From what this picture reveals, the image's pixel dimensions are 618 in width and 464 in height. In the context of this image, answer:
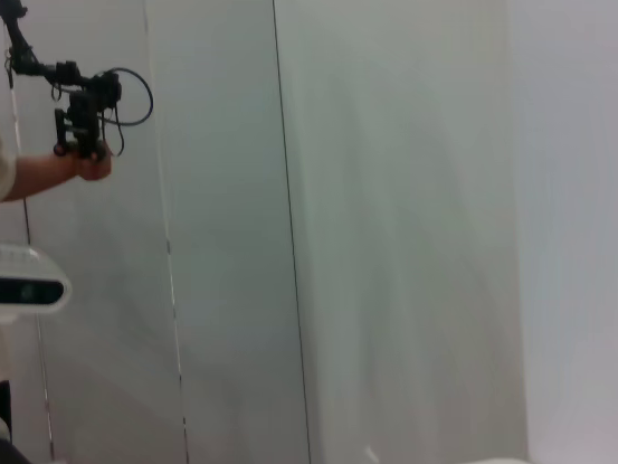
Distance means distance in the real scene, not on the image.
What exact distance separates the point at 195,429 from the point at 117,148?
830mm

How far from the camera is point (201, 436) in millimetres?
1941

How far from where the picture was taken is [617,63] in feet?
1.864

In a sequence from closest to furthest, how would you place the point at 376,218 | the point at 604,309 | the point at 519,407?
the point at 604,309
the point at 519,407
the point at 376,218

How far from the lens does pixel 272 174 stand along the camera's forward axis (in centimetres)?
194.3

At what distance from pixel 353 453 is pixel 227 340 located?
51.4 centimetres

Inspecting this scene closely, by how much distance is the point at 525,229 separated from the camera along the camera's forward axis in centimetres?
71.4

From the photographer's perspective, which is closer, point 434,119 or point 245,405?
point 434,119

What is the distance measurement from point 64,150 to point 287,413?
1.000 metres

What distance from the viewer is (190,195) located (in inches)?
76.04

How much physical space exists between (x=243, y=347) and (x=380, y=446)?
0.598 m

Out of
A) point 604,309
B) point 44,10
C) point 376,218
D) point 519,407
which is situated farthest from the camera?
point 44,10

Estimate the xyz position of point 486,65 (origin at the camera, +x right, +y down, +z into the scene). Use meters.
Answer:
(0.255, -0.239, 0.980)

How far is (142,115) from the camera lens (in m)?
1.916

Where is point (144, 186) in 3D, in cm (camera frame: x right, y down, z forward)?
(-46.6, -13.0, 192.2)

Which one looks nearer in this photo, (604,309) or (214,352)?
(604,309)

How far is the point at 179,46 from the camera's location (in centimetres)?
192.4

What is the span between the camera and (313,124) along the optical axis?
5.565 ft

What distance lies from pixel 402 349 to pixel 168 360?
2.779 ft

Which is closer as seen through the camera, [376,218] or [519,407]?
[519,407]

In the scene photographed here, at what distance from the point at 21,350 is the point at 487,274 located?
4.588 ft

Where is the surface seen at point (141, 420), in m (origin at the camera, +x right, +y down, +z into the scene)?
(-0.476, 0.537, 1.924)

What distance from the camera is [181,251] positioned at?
1.930 metres
